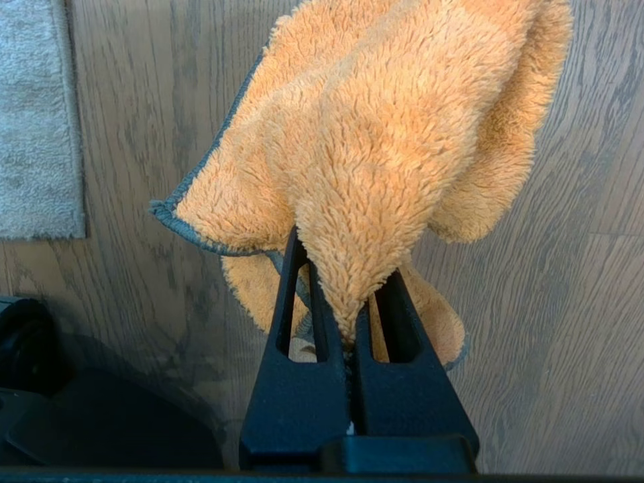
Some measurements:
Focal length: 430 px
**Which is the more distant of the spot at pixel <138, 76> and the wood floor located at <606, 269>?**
wood floor located at <606, 269>

